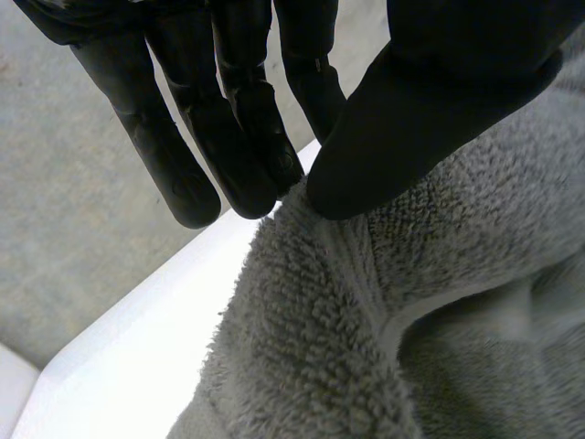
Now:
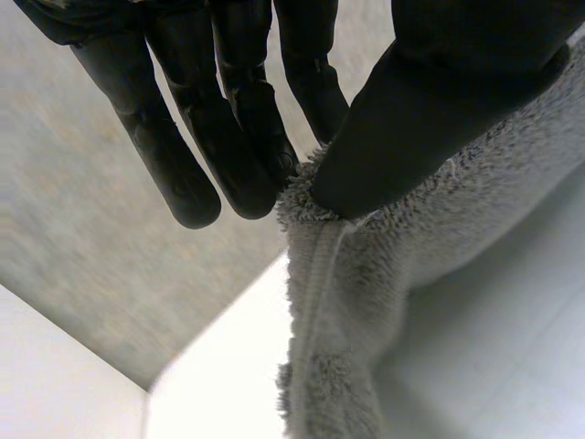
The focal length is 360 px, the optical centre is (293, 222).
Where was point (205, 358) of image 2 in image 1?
[103, 334]
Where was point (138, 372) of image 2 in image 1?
[30, 348]
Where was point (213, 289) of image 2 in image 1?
[125, 261]
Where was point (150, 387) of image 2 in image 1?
[45, 366]
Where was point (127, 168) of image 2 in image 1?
[23, 116]
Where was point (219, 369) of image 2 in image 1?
[111, 347]
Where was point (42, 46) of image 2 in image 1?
out of view
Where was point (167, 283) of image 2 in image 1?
[71, 250]
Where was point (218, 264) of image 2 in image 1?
[131, 234]
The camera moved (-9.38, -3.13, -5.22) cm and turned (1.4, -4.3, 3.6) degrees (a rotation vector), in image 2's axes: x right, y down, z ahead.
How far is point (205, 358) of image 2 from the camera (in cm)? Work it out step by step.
Same point in image 1: (103, 334)
Lens distortion: small
Without the rotation = (103, 334) rotated by (-1.4, 4.3, -3.6) degrees = (142, 350)
Parallax in x = 142 - 205 = -63 px
Pixels from centre = 142 - 293 = -151 px
Depth = (focal length * move right - pixels from centre * move ahead) / parallax = (360 * (-9.38) - (-151) * (-5.22)) / (-63) = (-3376.8 - 788.22) / (-63) = -4165.02 / (-63) = 66.1 cm
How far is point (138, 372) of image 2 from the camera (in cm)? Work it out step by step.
Same point in image 1: (30, 348)
Lens distortion: small
Without the rotation = (30, 348) rotated by (-1.4, 4.3, -3.6) degrees = (75, 366)
Parallax in x = 75 - 138 = -63 px
Pixels from centre = 75 - 293 = -218 px
Depth = (focal length * move right - pixels from centre * move ahead) / parallax = (360 * (-9.38) - (-218) * (-5.22)) / (-63) = (-3376.8 - 1137.96) / (-63) = -4514.76 / (-63) = 71.7 cm
